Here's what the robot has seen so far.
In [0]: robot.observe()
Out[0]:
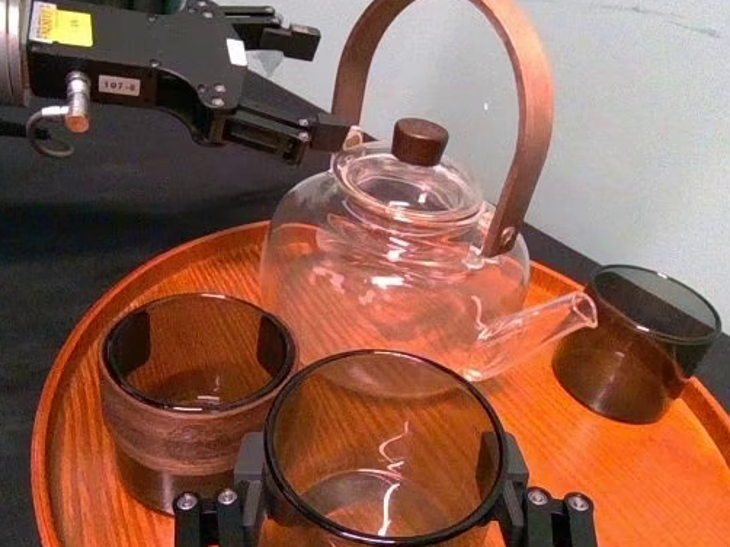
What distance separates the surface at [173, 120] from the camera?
58.6 cm
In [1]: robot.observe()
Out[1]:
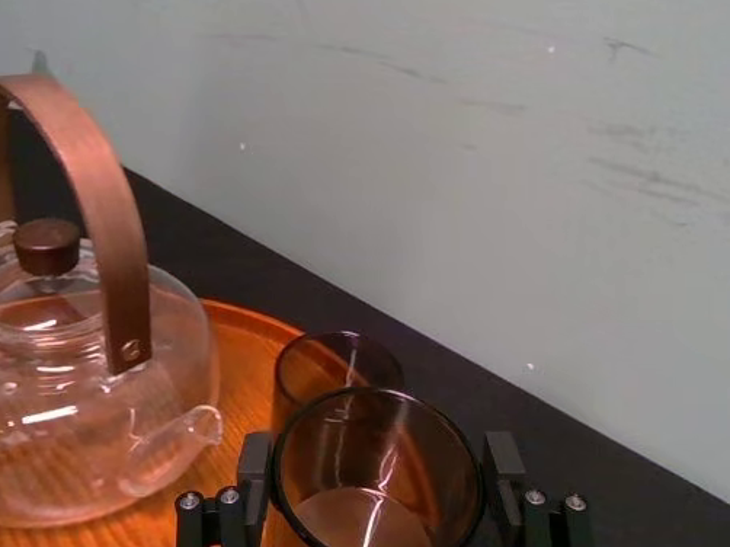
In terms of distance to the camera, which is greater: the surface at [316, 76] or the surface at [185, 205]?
the surface at [185, 205]
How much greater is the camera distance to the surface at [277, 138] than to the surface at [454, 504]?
29.9 cm
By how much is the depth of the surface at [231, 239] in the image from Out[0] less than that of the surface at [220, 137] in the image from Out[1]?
15.2 cm
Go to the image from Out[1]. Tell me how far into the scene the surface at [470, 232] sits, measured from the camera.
39.9 cm
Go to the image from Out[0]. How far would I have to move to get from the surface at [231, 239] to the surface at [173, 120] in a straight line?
27.4 cm
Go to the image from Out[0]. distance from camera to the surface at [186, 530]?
14.4 cm
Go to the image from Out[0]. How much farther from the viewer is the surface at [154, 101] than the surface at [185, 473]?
8.8 cm
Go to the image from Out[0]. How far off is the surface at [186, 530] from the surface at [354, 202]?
16.7 cm
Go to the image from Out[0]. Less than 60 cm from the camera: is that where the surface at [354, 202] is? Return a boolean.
true
